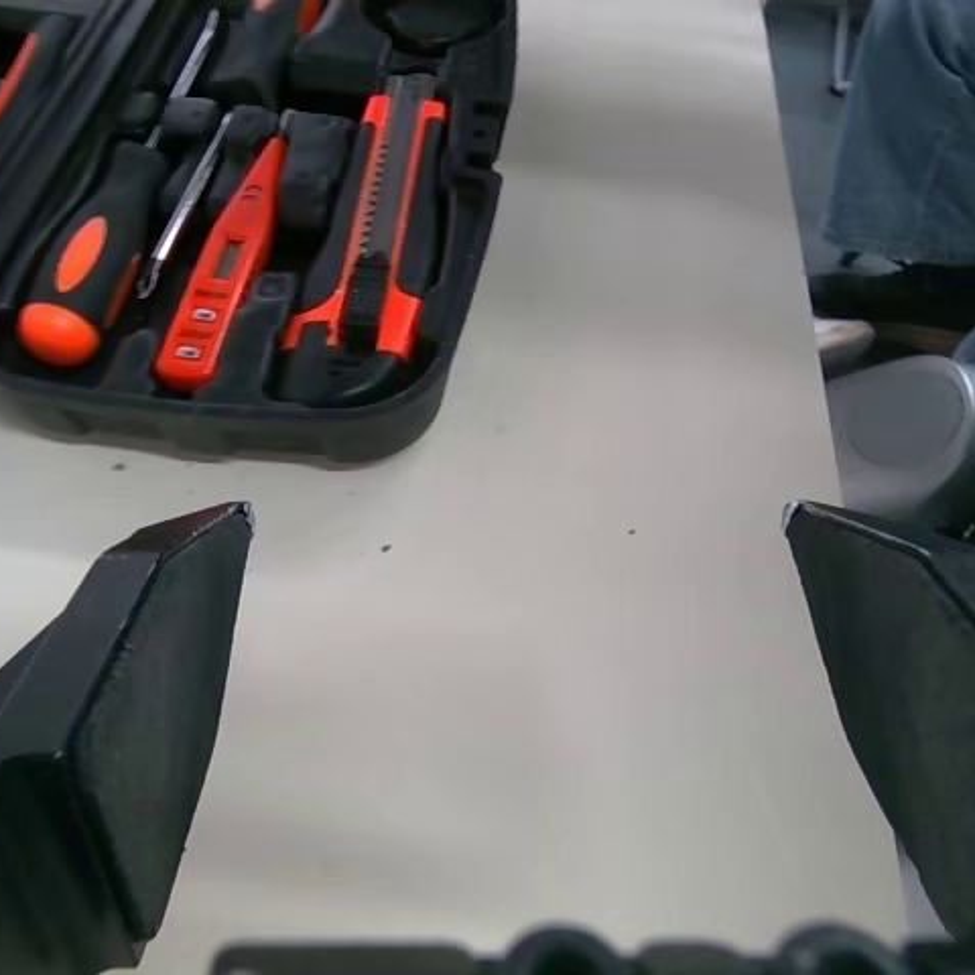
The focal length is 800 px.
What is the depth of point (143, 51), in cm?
28.4
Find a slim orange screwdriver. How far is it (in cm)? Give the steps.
Location: (224, 277)
Edge pixels: (202, 251), (256, 275)
Apparent size = sqrt((256 - 202)**2 + (275 - 251)**2) = 59 px
True size ~ 1.8 cm
Distance from the camera = focal length * true size / apparent size = 800 * 1.8 / 59 = 24.4 cm
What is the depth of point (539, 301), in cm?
26.1
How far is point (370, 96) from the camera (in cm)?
28.8
